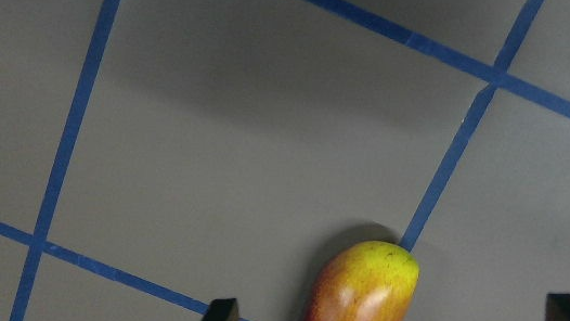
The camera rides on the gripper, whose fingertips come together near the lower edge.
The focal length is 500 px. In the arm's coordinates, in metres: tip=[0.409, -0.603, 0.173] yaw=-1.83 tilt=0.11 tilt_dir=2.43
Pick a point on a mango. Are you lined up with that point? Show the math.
Mango: at (362, 292)
Spot straight below the gripper: (382, 158)
Gap right in the picture ~ -0.013 m
Gap up in the picture ~ -0.069 m
Picture right, in the arm's axes = (cos(yaw), sin(yaw)) = (cos(-1.83), sin(-1.83)) = (-0.256, -0.967)
Picture up, in the arm's axes = (-sin(yaw), cos(yaw)) = (0.967, -0.256)
Move = gap right * picture right + gap up * picture up = -0.013 * (-0.256, -0.967) + (-0.069) * (0.967, -0.256) = (-0.063, 0.030) m
Goal = tip + move = (0.409, -0.603) + (-0.063, 0.030) = (0.346, -0.573) m
Distance to move = sqrt((-0.063)**2 + 0.030**2) = 0.070 m
Lined up (within 0.02 m)? 0.070 >= 0.02, so no
